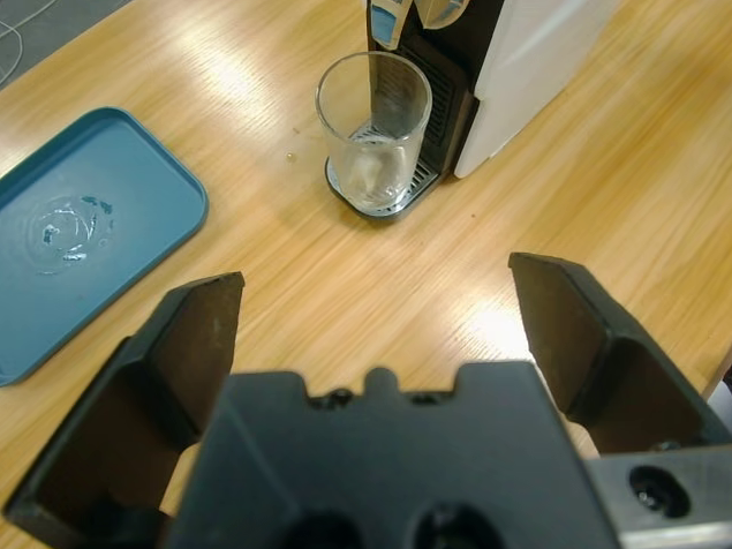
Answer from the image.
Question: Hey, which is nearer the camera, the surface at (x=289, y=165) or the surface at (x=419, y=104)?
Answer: The surface at (x=419, y=104), I think.

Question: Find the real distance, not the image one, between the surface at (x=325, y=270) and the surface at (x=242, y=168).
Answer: roughly 5.1 inches

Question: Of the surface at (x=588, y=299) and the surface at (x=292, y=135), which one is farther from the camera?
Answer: The surface at (x=292, y=135).

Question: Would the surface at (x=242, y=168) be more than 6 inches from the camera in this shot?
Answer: yes

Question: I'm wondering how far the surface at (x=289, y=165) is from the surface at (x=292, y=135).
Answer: Just about 1.3 inches.

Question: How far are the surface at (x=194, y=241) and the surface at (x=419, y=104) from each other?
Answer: Approximately 8.6 inches.

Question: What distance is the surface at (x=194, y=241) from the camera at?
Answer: Roughly 12.2 inches.

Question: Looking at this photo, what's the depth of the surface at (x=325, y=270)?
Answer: Its depth is about 11.9 inches.

